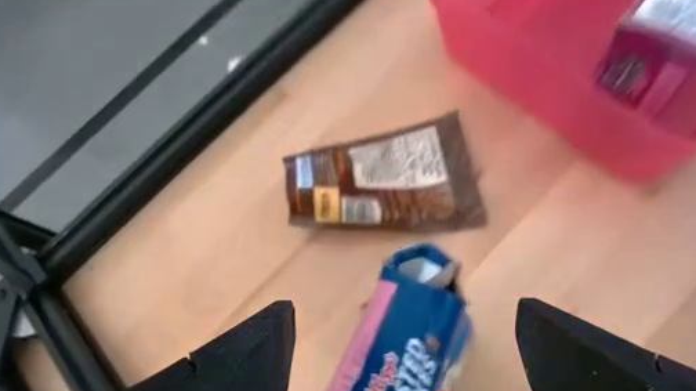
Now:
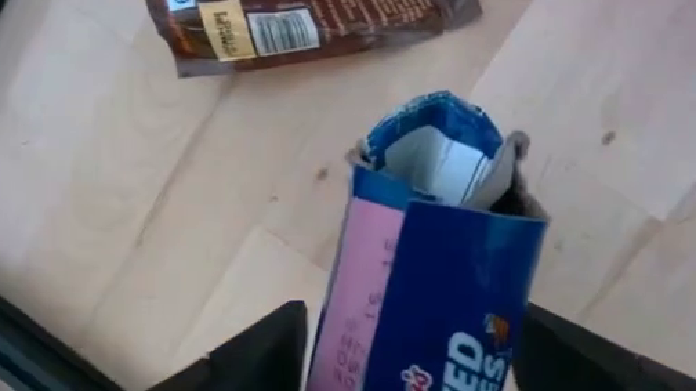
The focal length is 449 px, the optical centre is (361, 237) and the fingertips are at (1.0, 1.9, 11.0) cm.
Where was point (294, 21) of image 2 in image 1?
[368, 205]
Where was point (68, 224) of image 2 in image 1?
[173, 308]
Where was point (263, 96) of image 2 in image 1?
[336, 247]
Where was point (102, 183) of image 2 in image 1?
[209, 284]
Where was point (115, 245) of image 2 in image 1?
[202, 327]
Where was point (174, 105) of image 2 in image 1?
[275, 243]
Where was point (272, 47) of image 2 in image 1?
[351, 218]
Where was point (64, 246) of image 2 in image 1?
[164, 323]
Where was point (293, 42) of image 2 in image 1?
[364, 217]
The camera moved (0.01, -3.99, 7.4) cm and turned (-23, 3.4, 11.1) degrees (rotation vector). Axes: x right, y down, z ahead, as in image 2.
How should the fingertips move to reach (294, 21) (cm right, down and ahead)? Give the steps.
In image 1: (368, 205)
Lens distortion: small
Corrected for the turn = (368, 205) rotated by (23, -3.4, -11.1) degrees = (314, 10)
Disparity in x = 314 − 294 = 20 px
Pixels from centre = 314 − 361 = -47 px
Depth = (focal length × move right − pixels from centre × move ahead) ÷ disparity = (449 × 0.01 − (-47) × 7.4) ÷ 20 = (4.49 − (-347.8)) ÷ 20 = 352.29 ÷ 20 = 17.6 cm
Right of the camera = (x − centre x) × depth ÷ focal length = (294 − 361) × 17.6 ÷ 449 = -2.6 cm
Down from the camera = (y − centre y) × depth ÷ focal length = (21 − 237) × 17.6 ÷ 449 = -8.5 cm
Offset = (right, down, depth) − fingertips = (-2.6, -8.5, 17.6) − (1.0, 1.9, 11.0) = (-3.6, -10.4, 6.6) cm
Between the fingers? no
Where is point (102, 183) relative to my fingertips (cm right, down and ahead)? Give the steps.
In image 1: (209, 284)
Lens distortion: small
Corrected for the turn = (209, 284) rotated by (23, -3.4, -11.1) degrees = (168, 133)
Disparity in x = 168 − 102 = 66 px
Pixels from centre = 168 − 361 = -193 px
Depth = (focal length × move right − pixels from centre × move ahead) ÷ disparity = (449 × 0.01 − (-193) × 7.4) ÷ 66 = (4.49 − (-1428.2)) ÷ 66 = 1432.69 ÷ 66 = 21.7 cm
Right of the camera = (x − centre x) × depth ÷ focal length = (102 − 361) × 21.7 ÷ 449 = -12.5 cm
Down from the camera = (y − centre y) × depth ÷ focal length = (183 − 237) × 21.7 ÷ 449 = -2.6 cm
Offset = (right, down, depth) − fingertips = (-12.5, -2.6, 21.7) − (1.0, 1.9, 11.0) = (-13.5, -4.5, 10.7) cm
Between the fingers? no
